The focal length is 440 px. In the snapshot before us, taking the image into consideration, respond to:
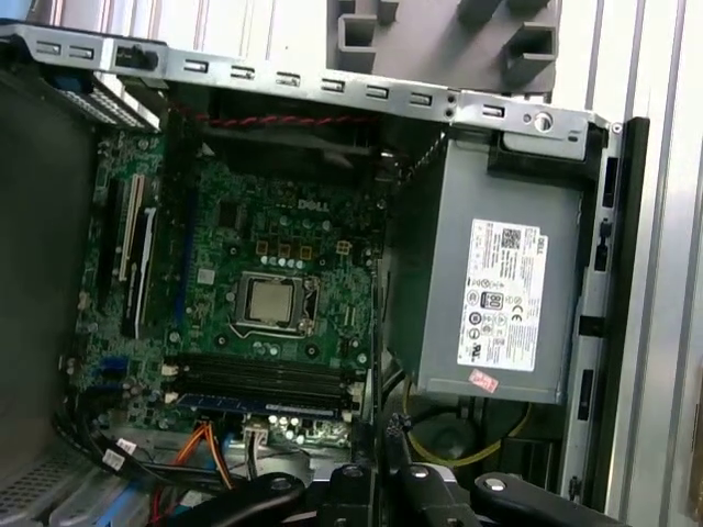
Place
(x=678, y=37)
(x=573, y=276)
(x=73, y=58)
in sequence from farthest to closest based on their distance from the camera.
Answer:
(x=678, y=37), (x=573, y=276), (x=73, y=58)

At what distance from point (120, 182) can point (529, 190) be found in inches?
12.15

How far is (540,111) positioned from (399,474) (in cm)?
19.4

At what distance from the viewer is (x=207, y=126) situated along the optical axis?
0.734 feet

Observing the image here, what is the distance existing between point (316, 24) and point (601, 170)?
277 millimetres

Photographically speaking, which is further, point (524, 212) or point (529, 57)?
point (529, 57)

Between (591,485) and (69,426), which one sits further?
(69,426)

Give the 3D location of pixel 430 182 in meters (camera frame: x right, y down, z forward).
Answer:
(0.048, -0.052, 0.262)

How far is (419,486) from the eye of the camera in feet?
0.33

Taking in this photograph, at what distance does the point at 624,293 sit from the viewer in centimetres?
22.3

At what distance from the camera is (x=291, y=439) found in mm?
364

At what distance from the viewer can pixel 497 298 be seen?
233 millimetres

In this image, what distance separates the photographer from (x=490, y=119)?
0.22 meters

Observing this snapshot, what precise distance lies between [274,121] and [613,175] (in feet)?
0.59

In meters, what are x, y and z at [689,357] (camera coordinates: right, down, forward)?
(0.317, 0.082, 0.403)

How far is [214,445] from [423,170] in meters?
0.25

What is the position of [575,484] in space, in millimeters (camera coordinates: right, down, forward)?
(117, 112, 224)

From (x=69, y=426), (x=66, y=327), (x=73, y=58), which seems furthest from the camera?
(x=66, y=327)

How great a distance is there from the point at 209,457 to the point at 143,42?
28.9 cm

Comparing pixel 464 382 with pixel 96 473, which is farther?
pixel 96 473

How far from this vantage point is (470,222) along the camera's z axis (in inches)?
9.16

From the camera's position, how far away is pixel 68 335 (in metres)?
0.35

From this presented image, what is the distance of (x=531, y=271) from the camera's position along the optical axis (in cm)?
23.4
